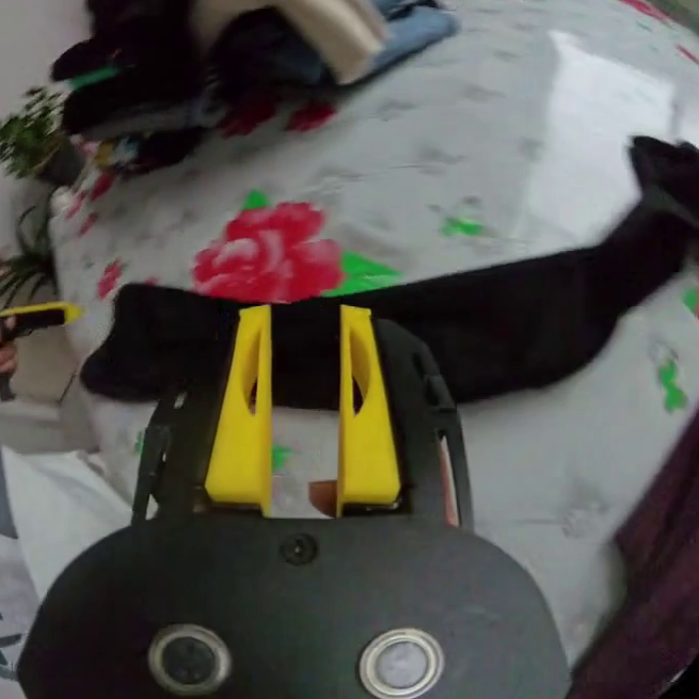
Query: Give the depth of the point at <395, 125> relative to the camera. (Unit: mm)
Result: 353
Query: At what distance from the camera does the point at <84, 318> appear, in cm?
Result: 47.0
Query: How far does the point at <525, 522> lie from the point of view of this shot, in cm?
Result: 21.4
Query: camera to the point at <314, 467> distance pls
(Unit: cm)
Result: 27.4
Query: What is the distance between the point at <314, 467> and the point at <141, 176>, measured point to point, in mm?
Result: 803
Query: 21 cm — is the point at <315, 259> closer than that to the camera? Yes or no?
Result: no
